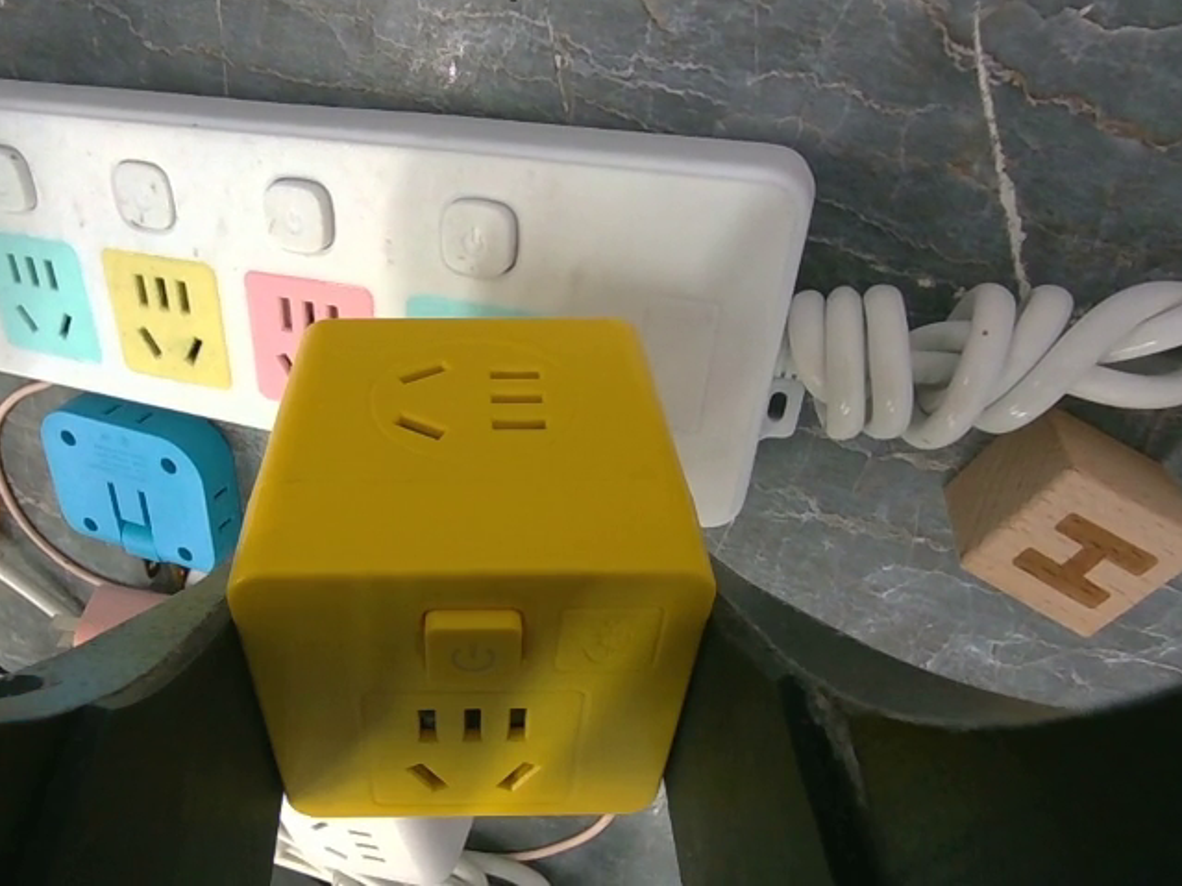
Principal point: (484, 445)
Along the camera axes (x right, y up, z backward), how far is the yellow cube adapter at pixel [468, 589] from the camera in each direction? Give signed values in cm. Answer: (-0.2, -1.7, -9.3)
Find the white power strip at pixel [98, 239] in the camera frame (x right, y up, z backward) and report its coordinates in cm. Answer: (-9.5, 5.1, -19.6)
